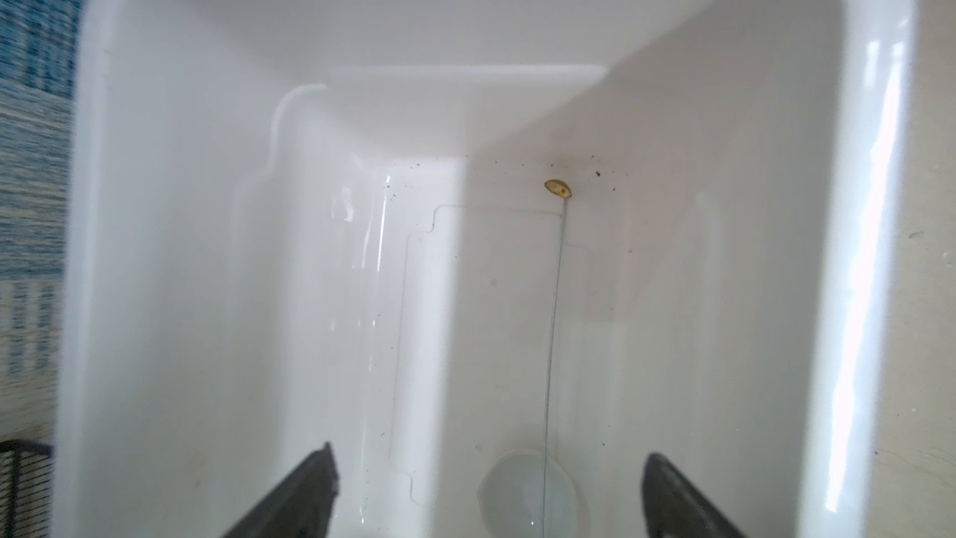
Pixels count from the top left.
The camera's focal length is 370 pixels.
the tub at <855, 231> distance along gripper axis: 0.4 inches
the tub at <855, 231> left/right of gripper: right
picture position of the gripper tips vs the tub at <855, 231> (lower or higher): lower
